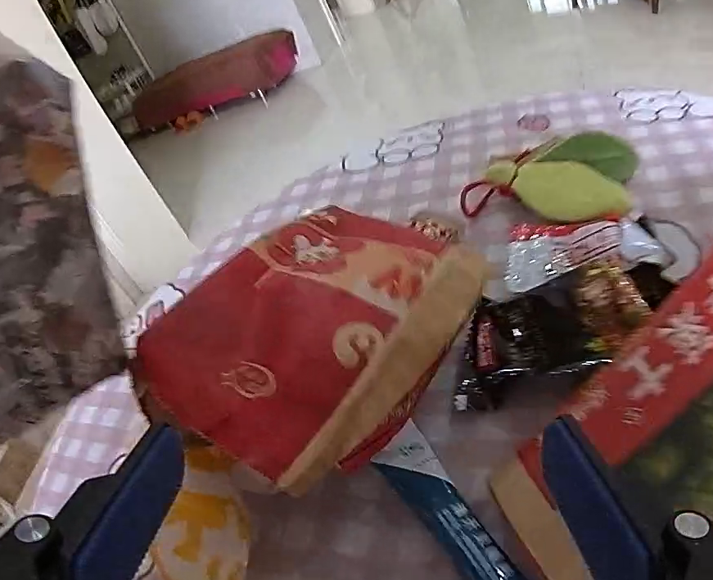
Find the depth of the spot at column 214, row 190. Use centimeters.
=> ~218.4cm
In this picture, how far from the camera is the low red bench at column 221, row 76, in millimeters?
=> ~2737mm
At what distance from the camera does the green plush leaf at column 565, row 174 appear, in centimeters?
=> ~21.0cm
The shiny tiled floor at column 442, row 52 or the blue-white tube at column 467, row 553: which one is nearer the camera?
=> the blue-white tube
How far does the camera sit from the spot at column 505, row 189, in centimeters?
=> ~23.1cm
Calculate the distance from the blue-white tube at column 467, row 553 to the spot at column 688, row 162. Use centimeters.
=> ~20.2cm
